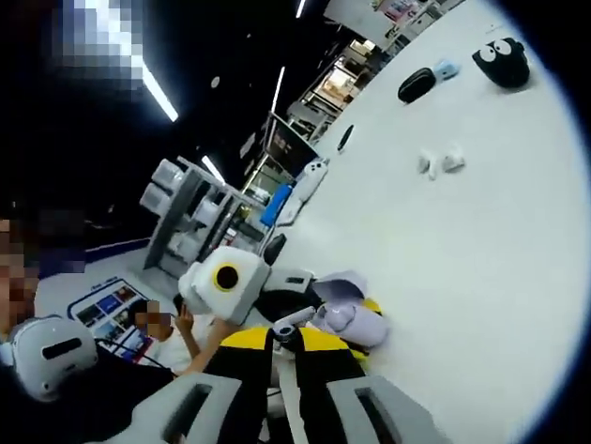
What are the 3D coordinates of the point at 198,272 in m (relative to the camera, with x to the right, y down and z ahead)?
(-0.100, 0.051, 0.182)

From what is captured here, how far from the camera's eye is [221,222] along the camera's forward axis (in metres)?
2.376

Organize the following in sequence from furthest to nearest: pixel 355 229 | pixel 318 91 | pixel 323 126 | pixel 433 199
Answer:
pixel 323 126 > pixel 318 91 > pixel 355 229 > pixel 433 199

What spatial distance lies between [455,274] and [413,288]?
0.033 metres

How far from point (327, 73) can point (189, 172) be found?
5.095 metres

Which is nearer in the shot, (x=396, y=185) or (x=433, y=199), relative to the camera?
(x=433, y=199)

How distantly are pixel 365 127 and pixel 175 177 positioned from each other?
221.4cm

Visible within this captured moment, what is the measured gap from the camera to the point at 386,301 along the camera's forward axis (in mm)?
125

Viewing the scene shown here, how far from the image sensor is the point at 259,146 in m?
5.779

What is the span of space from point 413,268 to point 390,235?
0.049m

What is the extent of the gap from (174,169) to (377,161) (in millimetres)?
2369

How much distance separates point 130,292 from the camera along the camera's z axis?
4.570 feet

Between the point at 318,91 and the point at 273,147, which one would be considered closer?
the point at 273,147

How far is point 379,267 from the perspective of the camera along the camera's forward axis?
15.5cm

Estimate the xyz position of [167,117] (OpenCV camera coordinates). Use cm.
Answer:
(-168.2, -143.5, 197.2)

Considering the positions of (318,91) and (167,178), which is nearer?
(167,178)

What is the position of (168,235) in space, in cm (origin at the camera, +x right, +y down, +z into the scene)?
(-162.3, 14.7, 215.7)

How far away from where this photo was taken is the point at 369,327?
100 millimetres

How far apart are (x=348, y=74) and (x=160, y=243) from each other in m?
5.920

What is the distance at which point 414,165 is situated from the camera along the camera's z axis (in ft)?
0.590

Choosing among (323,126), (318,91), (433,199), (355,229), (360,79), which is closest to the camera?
(433,199)

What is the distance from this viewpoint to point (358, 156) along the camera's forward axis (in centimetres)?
37.2

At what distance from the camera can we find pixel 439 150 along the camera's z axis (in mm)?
147
